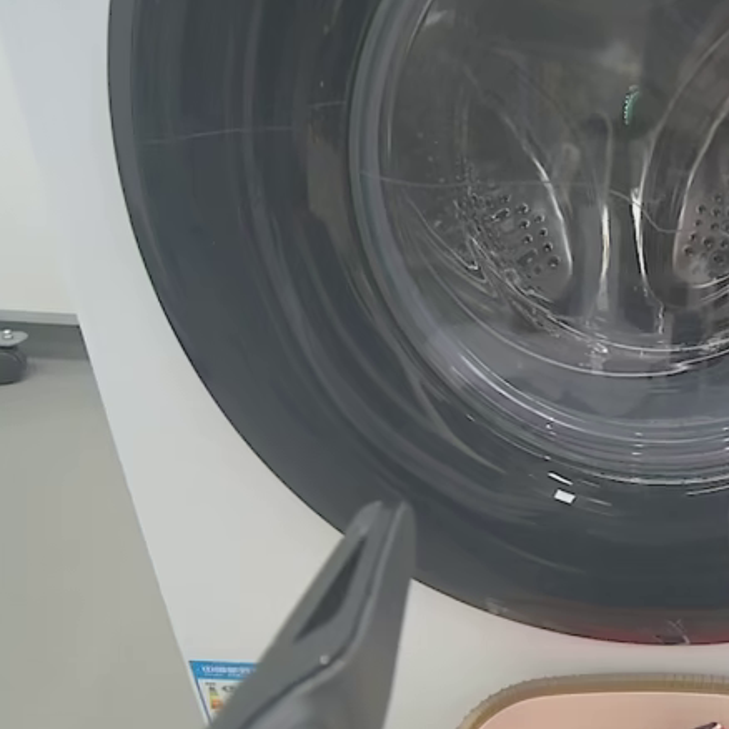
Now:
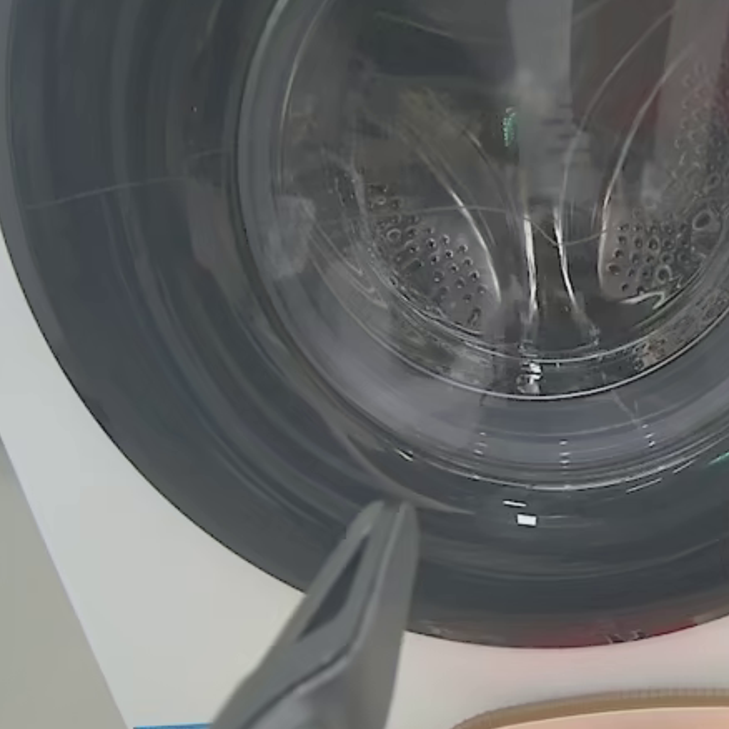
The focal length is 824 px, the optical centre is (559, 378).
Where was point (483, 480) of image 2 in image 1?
[550, 460]
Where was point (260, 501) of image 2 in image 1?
[337, 453]
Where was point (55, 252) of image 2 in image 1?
[166, 189]
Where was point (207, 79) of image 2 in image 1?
[327, 28]
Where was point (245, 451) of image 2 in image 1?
[328, 402]
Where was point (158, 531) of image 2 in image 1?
[234, 472]
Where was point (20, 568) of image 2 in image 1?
[80, 494]
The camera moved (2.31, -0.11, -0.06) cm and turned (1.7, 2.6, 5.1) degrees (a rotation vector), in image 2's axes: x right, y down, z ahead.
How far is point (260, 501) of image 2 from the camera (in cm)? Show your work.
Same point in image 1: (337, 453)
Lens distortion: small
Without the rotation = (337, 453) rotated by (-1.7, -2.6, -5.1) degrees = (304, 500)
Shift in x = 304 - 260 = 44 px
Pixels from centre = 304 - 559 = -255 px
Depth = (focal length * move right - pixels from centre * move ahead) / shift = (824 * 2.31 - (-255) * (-0.06)) / 44 = (1903.44 - 15.3) / 44 = 1888.14 / 44 = 42.9 cm
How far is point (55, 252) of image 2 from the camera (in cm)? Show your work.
Same point in image 1: (166, 189)
Lens distortion: too large to triangulate
Depth by eye ≈ 34.2 cm
